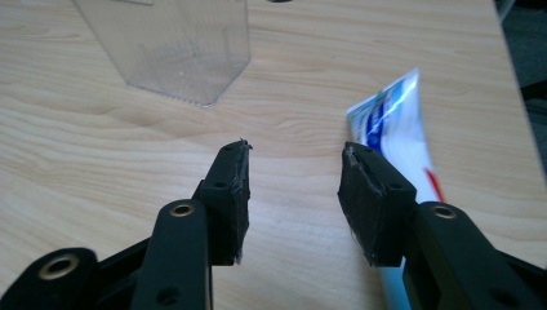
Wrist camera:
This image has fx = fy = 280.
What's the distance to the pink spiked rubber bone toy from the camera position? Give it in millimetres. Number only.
no pink spiked rubber bone toy in this image
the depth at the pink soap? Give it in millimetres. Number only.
pink soap not found
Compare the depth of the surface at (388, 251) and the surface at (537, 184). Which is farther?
surface at (537, 184)
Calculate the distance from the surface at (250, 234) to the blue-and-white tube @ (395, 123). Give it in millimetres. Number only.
111
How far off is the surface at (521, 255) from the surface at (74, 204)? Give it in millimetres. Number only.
273
